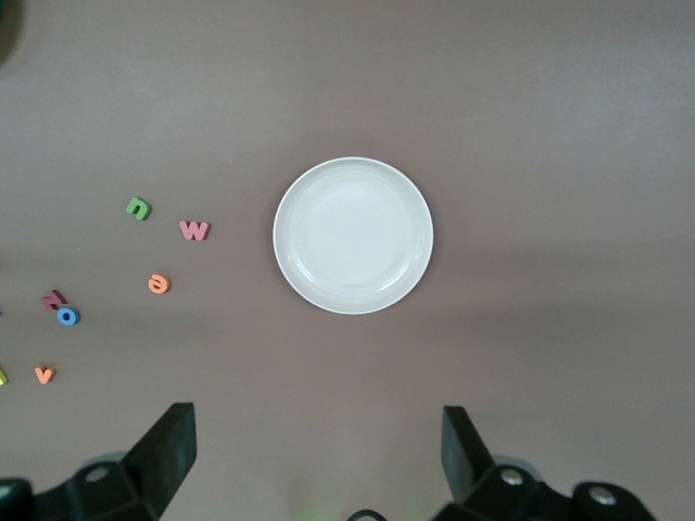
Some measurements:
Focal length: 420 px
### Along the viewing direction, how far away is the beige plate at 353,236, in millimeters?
543

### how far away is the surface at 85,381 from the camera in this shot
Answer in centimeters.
60

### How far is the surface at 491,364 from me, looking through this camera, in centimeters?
58

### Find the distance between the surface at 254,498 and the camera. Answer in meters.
0.65

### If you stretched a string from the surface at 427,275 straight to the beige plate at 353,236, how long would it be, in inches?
4

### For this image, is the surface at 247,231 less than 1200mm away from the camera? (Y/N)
Y

